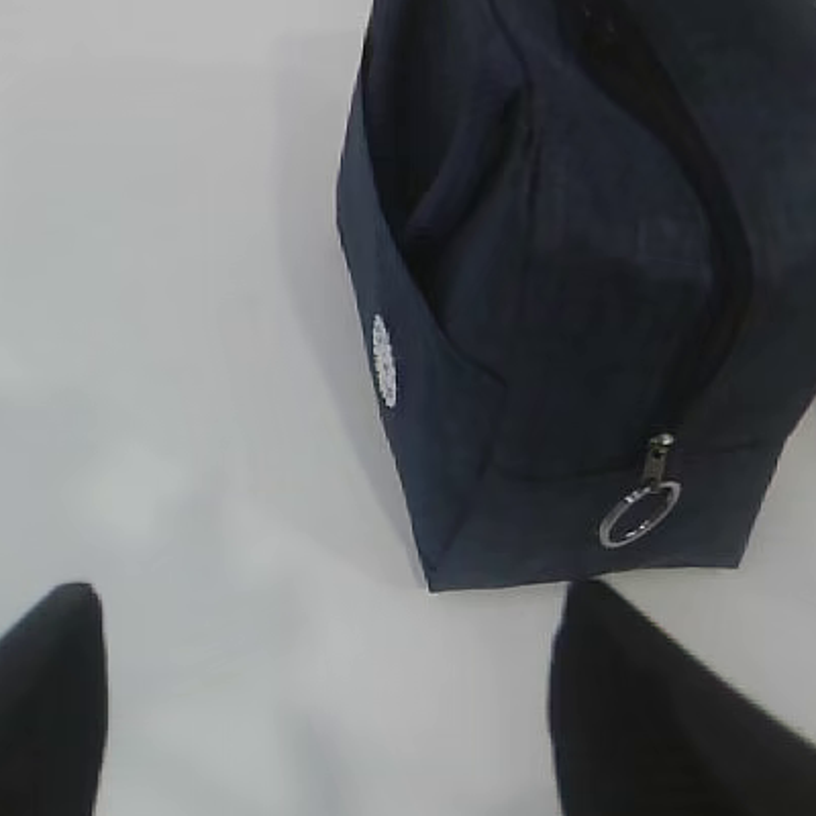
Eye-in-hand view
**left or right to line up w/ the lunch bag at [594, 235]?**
Right

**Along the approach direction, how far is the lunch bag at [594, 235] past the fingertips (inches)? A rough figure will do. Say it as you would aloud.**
Six inches

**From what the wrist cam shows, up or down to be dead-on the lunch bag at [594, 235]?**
Up

